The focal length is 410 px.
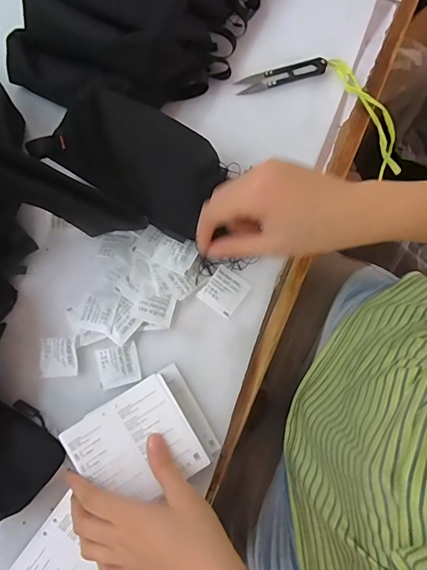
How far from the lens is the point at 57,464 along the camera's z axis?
0.370m

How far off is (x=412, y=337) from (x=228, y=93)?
1.052 ft

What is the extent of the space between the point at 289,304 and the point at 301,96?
230 mm

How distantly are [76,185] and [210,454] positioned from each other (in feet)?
0.876

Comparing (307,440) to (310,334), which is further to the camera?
(310,334)

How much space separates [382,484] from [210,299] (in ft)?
0.700

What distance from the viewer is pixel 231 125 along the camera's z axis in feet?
1.498

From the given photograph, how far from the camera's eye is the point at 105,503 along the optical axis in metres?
0.327

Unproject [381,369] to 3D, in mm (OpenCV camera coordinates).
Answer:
(150, 76, 370)

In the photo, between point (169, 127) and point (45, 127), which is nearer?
point (169, 127)

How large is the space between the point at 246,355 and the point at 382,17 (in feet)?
1.406

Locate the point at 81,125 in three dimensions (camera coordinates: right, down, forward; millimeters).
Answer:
(-129, -154, 402)

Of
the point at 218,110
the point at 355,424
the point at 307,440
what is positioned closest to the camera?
the point at 355,424

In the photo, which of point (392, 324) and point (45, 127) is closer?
point (392, 324)

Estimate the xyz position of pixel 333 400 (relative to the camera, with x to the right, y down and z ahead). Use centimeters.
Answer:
(11.7, 11.2, 40.2)

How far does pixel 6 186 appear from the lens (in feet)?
1.284

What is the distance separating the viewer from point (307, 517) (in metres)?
0.388

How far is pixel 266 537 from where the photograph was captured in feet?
1.434

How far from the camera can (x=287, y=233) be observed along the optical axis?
316 millimetres

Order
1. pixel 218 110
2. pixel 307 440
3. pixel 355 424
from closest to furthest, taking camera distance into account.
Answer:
pixel 355 424 < pixel 307 440 < pixel 218 110

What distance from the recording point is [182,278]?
41.1 cm

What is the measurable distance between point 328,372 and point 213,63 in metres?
0.357

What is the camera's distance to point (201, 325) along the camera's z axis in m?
0.412
